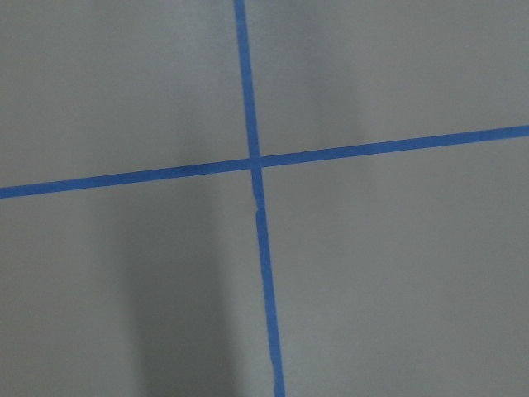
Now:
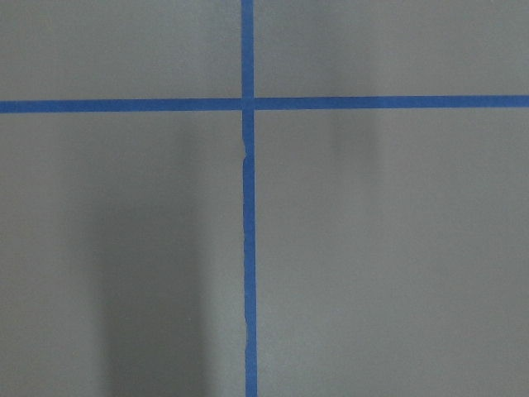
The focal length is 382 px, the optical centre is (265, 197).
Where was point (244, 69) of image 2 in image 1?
[249, 133]
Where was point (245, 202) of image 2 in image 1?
[261, 251]
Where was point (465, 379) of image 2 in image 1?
out of view
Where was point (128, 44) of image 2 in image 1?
[145, 122]
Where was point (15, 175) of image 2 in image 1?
[54, 247]
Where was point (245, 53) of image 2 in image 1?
[248, 118]
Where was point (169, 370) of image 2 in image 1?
out of view
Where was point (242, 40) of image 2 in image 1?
[245, 107]
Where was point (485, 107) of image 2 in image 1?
[472, 142]
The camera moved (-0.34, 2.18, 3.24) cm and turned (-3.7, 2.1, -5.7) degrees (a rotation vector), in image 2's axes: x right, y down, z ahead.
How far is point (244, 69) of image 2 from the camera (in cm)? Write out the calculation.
In image 1: (249, 133)
Lens distortion: small
Without the rotation = (249, 133) rotated by (3.7, -2.1, 5.7) degrees = (242, 105)
Shift in y = 105 - 69 = 36 px
Pixels from centre = 105 - 197 = -92 px
Depth = (focal length * move down - pixels from centre * move ahead) / shift = (382 * 2.18 - (-92) * 3.24) / 36 = (832.76 - (-298.08)) / 36 = 1130.84 / 36 = 31.4 cm
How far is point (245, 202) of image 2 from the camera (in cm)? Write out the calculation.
In image 1: (261, 251)
Lens distortion: small
Without the rotation = (261, 251) rotated by (3.7, -2.1, 5.7) degrees = (243, 225)
Shift in y = 225 - 202 = 23 px
Pixels from centre = 225 - 197 = 28 px
Depth = (focal length * move down - pixels from centre * move ahead) / shift = (382 * 2.18 - 28 * 3.24) / 23 = (832.76 - 90.72) / 23 = 742.04 / 23 = 32.3 cm
